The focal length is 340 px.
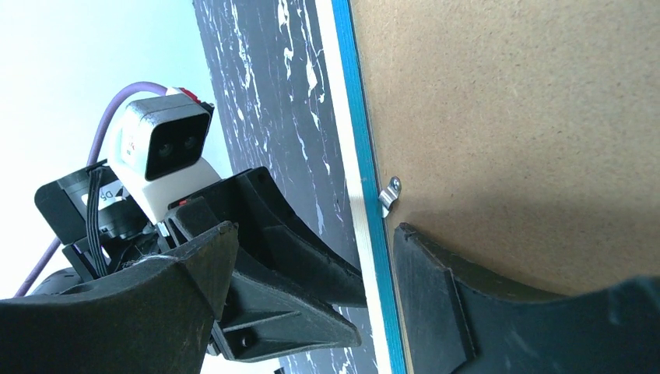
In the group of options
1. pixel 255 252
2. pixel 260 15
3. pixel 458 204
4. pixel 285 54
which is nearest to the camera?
pixel 458 204

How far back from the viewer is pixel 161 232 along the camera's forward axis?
19.3 centimetres

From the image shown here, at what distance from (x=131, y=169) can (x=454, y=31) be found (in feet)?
0.592

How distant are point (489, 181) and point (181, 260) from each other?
9.4 cm

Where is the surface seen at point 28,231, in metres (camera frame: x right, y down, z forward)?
(-0.458, 0.062, 0.505)

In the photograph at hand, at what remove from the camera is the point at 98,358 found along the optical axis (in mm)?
61

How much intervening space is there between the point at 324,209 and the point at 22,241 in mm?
524

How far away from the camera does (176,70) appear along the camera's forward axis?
1.921ft

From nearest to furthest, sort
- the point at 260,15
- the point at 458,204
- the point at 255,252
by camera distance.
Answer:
the point at 458,204, the point at 255,252, the point at 260,15

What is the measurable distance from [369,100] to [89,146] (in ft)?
1.835

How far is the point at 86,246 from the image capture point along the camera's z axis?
0.235m

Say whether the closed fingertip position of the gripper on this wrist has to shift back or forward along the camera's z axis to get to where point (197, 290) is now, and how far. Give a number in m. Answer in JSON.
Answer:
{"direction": "back", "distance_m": 0.045}

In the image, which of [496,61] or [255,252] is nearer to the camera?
[496,61]

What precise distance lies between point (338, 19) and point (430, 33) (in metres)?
0.053

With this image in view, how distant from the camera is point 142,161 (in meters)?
0.185

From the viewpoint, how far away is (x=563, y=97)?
0.078 metres

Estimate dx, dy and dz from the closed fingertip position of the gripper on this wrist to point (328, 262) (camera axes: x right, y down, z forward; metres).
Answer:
(0.007, 0.027, 0.060)

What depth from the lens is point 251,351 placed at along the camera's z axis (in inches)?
7.86

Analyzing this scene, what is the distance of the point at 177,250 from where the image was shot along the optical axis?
0.107 metres

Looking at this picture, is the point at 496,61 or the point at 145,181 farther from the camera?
the point at 145,181

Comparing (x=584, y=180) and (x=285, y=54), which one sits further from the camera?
(x=285, y=54)

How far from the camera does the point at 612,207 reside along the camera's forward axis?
2.93 inches

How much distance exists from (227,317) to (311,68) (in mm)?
163

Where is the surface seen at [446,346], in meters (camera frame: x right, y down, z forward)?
(0.029, 0.040, 0.085)

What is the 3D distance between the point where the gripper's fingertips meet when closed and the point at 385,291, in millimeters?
50

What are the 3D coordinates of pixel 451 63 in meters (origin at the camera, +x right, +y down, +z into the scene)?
(0.038, -0.040, 0.105)

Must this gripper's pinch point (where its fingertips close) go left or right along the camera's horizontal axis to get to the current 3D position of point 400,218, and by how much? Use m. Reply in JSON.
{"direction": "right", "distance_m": 0.039}
